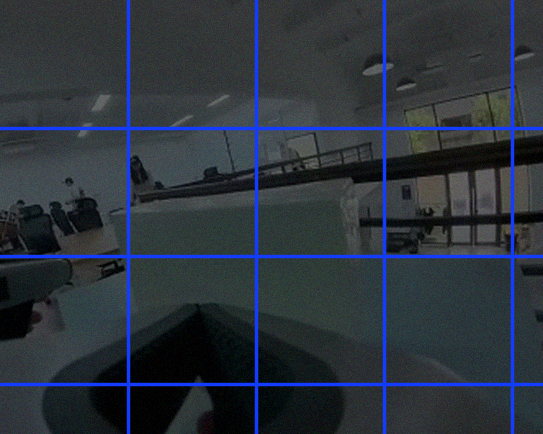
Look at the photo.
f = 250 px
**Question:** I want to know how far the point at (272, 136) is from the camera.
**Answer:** 5.52 m or so.

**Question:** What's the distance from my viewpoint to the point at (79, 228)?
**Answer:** It's roughly 2.09 m from the lens.

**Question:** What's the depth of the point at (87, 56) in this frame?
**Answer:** It's 1.66 m away.

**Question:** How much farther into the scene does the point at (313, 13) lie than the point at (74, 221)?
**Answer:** My estimate is 1.64 m.

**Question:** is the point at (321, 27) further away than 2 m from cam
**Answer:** Yes

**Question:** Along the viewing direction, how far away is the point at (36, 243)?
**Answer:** Looks like 2.21 m.

